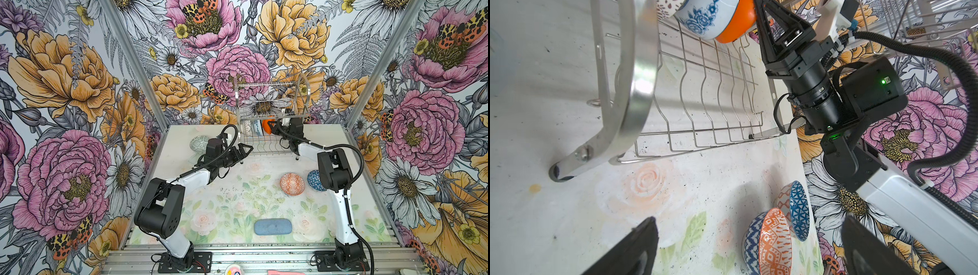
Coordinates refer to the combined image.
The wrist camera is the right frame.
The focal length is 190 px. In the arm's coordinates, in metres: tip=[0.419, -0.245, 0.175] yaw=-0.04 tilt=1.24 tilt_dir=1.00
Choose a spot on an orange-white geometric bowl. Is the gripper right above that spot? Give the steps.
Orange-white geometric bowl: at (774, 249)
Spot straight below the gripper: (605, 230)
Gap right in the image ≈ 0.282 m
Gap up in the image ≈ -0.033 m
Image right, in the arm's axes = (cos(yaw), sin(yaw)) = (cos(-0.04), sin(-0.04)) = (0.999, -0.040)
Image up, in the arm's axes = (-sin(yaw), cos(yaw)) = (0.040, 0.999)
Move = gap right * image right + gap up * image up = 0.282 * (0.999, -0.040) + (-0.033) * (0.040, 0.999) = (0.280, -0.044) m
New position = tip + move = (0.419, -0.245) + (0.280, -0.044) = (0.699, -0.289) m
Length of the move = sqrt(0.280^2 + (-0.044)^2) = 0.283 m
Lined up (within 0.02 m)? 0.283 >= 0.02, so no
